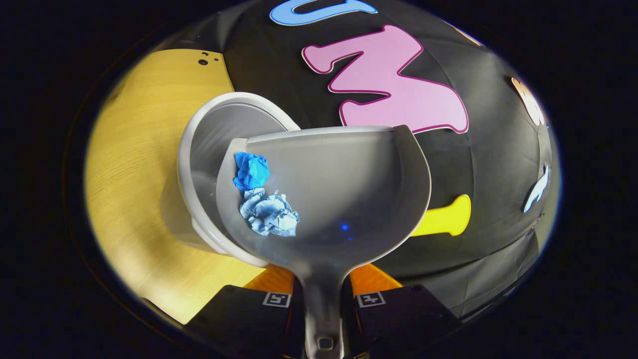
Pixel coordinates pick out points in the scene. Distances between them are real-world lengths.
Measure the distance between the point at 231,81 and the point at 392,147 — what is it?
25.89 inches

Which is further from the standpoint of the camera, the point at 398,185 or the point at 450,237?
the point at 450,237

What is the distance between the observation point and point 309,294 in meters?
0.077

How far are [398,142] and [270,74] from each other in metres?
0.467

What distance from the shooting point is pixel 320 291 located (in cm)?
8.3

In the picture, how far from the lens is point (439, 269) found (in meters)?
0.375

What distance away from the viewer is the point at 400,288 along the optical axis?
0.061m

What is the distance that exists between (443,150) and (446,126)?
0.220 feet

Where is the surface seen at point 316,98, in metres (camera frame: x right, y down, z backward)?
(-0.008, -0.248, -0.362)

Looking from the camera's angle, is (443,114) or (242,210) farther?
(443,114)

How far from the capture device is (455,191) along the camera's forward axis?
0.312 metres

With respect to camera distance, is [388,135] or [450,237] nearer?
[388,135]

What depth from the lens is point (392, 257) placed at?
470 mm

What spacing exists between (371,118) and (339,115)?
80 millimetres

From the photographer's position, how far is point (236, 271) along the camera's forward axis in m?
0.291

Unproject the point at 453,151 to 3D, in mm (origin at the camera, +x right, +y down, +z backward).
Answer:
(323, -87, -279)

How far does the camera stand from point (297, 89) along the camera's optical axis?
0.370 m
